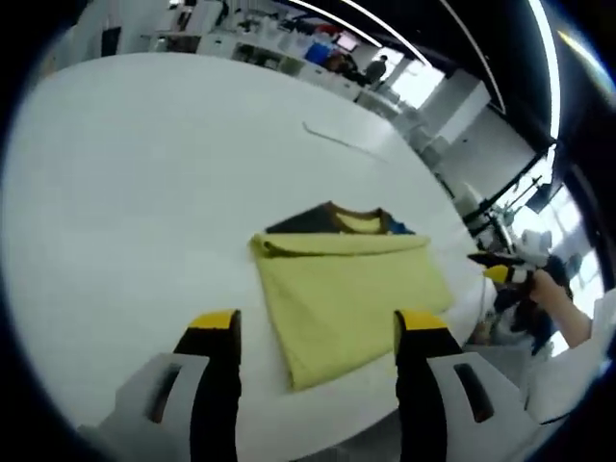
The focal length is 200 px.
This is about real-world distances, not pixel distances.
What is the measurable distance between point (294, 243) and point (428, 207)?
0.524 m

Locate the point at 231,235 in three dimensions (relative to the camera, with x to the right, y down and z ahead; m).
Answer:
(-0.095, 0.010, 0.215)

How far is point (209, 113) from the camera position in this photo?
1.089ft

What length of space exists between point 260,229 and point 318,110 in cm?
55.3

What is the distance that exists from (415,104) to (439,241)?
6555mm

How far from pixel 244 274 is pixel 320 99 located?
788mm

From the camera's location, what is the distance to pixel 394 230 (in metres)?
0.373

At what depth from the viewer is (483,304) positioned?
43.6cm

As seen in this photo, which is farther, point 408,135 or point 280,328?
point 408,135

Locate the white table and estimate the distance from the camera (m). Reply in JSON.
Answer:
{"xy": [144, 192], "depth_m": 0.181}

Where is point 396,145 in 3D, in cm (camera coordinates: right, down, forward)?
(36.7, -36.9, 83.9)

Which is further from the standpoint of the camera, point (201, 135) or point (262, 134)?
point (262, 134)

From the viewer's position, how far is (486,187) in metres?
3.381

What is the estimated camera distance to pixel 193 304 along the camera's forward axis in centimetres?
15.3

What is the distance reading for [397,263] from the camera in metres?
0.322

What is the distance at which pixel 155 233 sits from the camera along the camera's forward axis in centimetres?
16.7

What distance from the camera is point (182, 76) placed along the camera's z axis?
1.263 ft

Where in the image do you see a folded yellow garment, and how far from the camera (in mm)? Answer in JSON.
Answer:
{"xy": [349, 290], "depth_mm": 243}

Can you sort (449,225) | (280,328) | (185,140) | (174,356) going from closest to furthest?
(174,356), (280,328), (185,140), (449,225)
